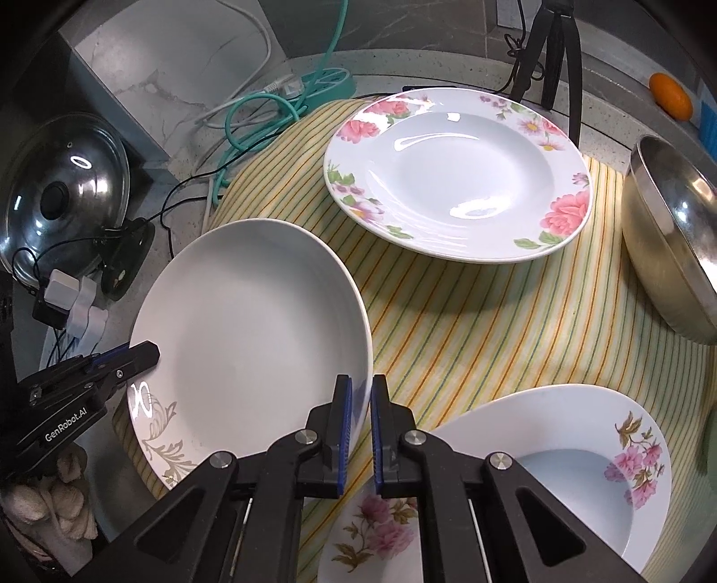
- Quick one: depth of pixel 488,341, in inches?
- 5.2 inches
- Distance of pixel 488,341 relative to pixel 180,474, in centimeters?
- 20.0 centimeters
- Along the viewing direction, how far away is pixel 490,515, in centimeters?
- 5.3 centimeters
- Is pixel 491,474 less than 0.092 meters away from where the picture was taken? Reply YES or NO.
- YES
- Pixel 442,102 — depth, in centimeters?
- 17.5 centimeters
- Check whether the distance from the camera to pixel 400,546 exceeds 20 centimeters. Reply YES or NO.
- NO
